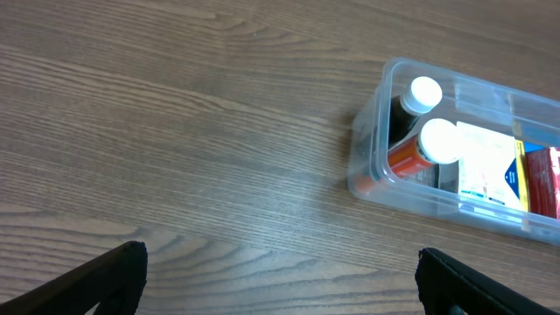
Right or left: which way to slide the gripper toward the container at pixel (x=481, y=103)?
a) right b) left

a

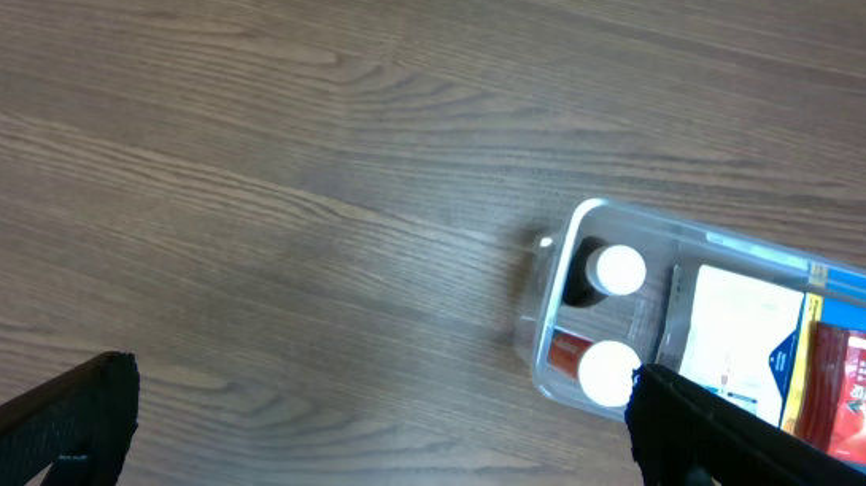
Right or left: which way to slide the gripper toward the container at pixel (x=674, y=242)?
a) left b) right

b

